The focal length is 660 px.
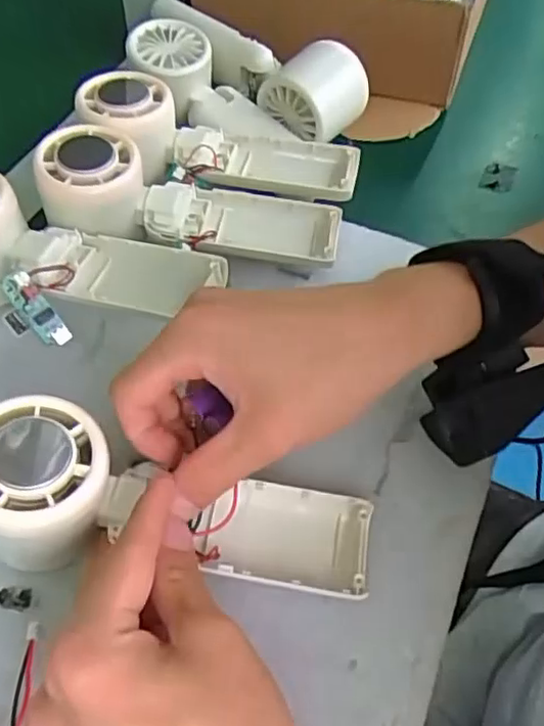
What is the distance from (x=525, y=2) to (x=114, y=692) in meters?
1.182

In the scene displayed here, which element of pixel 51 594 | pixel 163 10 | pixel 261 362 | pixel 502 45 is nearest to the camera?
pixel 261 362

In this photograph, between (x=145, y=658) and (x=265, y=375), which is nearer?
(x=145, y=658)

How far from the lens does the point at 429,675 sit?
252 mm

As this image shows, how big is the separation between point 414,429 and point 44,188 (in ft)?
0.740

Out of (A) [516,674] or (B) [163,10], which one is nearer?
(A) [516,674]

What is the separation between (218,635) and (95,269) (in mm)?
206

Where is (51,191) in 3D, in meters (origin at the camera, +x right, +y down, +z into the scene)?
(-0.114, -0.089, 0.344)

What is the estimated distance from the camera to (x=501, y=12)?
105.8 centimetres

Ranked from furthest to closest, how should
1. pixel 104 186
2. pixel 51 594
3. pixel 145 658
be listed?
pixel 104 186, pixel 51 594, pixel 145 658

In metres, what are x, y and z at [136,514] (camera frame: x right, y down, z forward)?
(-0.048, 0.054, 0.233)

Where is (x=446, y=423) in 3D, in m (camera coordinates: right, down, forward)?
(0.073, 0.025, 0.276)

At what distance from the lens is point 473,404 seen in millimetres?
273

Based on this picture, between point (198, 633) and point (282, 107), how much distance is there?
0.333m

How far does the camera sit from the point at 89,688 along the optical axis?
0.184 metres

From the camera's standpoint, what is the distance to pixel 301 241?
0.370 metres

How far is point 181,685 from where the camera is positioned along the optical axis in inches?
7.41

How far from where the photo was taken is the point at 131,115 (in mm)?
370

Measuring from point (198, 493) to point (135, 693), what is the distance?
0.083 meters

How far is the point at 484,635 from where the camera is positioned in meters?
0.414

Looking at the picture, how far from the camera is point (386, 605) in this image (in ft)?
0.877

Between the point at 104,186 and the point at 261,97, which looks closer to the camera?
the point at 104,186

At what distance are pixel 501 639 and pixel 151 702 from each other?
0.986ft
